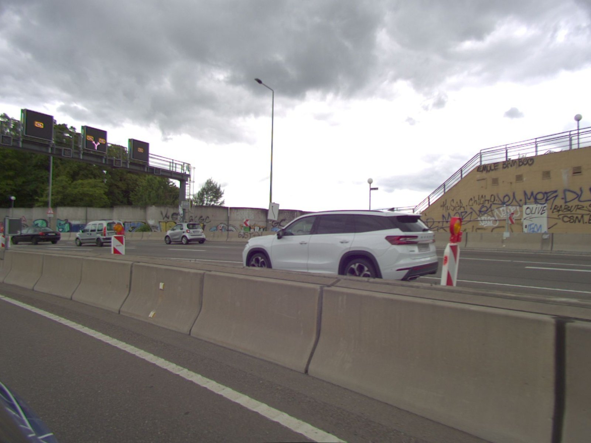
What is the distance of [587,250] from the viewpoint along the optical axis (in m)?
14.1

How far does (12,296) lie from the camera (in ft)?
26.1

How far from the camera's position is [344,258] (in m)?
7.08

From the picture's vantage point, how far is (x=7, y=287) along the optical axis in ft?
30.5

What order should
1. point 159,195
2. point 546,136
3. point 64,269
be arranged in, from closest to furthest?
point 64,269
point 546,136
point 159,195

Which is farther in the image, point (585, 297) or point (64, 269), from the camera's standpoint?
point (64, 269)

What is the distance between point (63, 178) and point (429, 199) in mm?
48002

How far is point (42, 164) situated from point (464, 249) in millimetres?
63399

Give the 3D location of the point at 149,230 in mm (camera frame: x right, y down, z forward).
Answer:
(-16038, 1029, 41286)

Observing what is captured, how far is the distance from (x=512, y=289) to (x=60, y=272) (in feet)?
31.0

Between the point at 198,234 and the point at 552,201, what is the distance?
67.7 ft

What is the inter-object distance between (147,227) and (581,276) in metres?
40.1

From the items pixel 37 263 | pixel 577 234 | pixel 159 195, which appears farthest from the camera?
pixel 159 195

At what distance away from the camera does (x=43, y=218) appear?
4809cm

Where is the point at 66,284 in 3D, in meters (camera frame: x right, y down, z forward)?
(-4.75, 1.26, 7.84)

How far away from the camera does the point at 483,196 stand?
20.3 metres

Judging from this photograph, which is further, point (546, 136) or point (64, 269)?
point (546, 136)

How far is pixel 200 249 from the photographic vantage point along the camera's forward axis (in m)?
22.2

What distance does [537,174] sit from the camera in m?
17.7

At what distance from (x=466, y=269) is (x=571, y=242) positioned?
485 inches

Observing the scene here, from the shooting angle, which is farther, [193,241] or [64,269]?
[193,241]

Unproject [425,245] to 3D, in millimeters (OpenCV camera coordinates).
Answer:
(2149, 382, 6010)

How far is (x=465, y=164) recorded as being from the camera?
2149 cm
